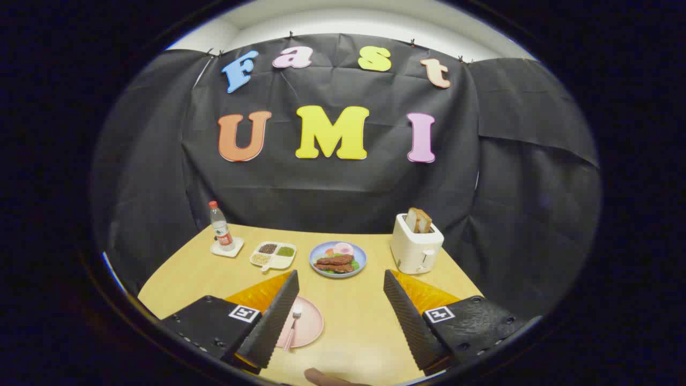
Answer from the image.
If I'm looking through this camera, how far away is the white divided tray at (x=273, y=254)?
21.4 inches
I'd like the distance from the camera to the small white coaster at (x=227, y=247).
19.8 inches
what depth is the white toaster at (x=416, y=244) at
18.1 inches
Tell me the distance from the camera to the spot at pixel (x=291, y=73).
25.4 inches
